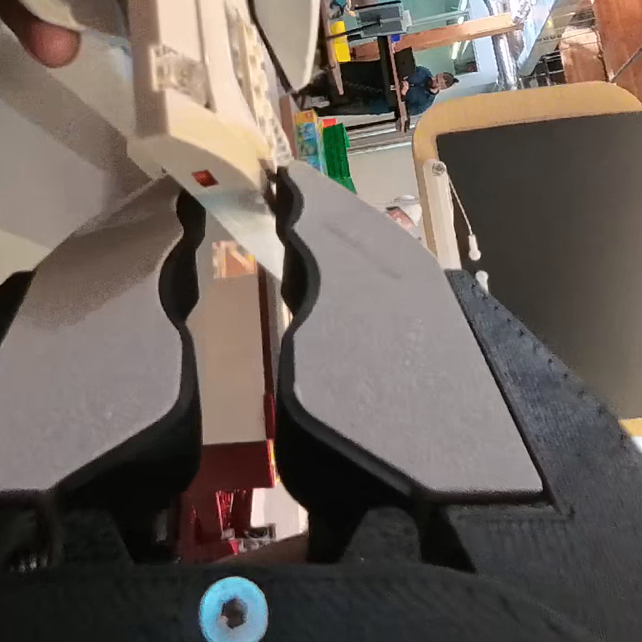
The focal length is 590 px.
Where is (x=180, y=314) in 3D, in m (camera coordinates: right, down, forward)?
(-0.025, -0.002, 0.103)

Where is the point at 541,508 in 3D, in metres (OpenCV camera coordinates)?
(0.022, 0.018, 0.070)

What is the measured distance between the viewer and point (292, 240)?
0.331 feet

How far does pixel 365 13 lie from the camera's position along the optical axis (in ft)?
11.775

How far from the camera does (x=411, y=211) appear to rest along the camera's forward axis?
3.495 m

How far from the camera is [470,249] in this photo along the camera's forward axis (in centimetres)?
57.9

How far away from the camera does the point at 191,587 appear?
2.20 inches

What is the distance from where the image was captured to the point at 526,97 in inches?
23.18

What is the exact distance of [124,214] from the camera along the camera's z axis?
0.103m

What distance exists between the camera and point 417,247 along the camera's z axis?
0.102 m

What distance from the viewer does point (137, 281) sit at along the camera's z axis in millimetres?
90
